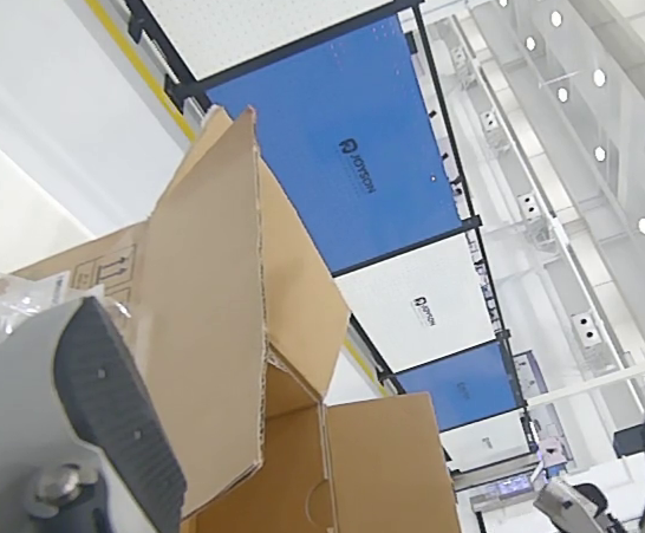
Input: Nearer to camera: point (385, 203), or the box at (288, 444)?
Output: The box at (288, 444).
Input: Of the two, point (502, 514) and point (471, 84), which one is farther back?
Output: Point (471, 84).
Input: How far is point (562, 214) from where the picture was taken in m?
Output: Around 7.79m.
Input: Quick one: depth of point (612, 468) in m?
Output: Around 5.31m.
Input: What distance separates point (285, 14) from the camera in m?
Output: Around 2.40m.
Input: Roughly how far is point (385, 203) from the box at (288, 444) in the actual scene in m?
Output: Around 2.61m.
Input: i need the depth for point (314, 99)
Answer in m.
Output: Around 2.67m.
